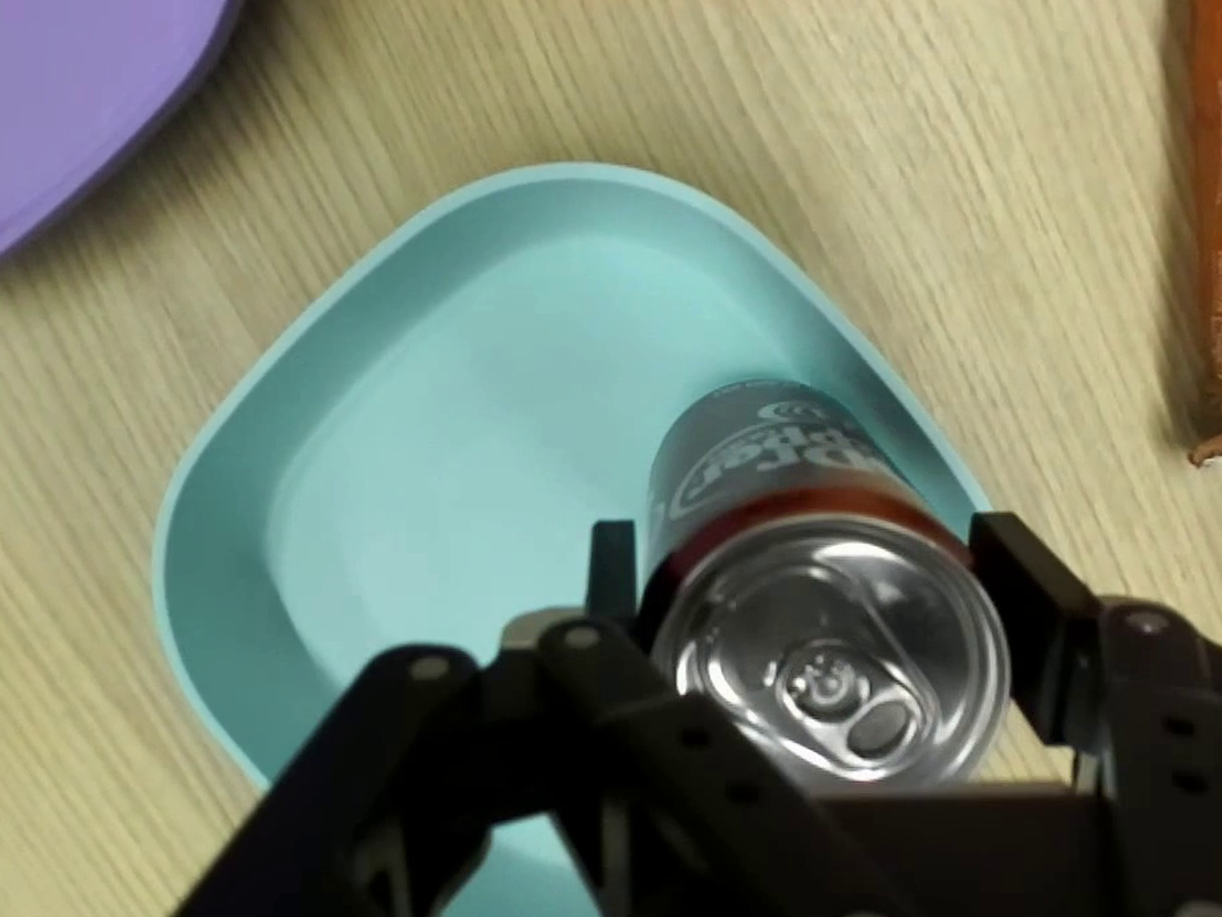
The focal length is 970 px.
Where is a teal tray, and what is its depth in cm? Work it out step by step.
Location: (409, 463)
Edges: (154, 563), (838, 312)
Span in the image = sqrt((838 - 154)^2 + (563 - 312)^2) = 729 px
Real span ≈ 17.3 cm
Depth = focal length * real span / span in the image = 970 * 17.3 / 729 = 23.0 cm
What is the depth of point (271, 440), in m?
0.247
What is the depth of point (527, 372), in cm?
24.6
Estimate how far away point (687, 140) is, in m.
0.234
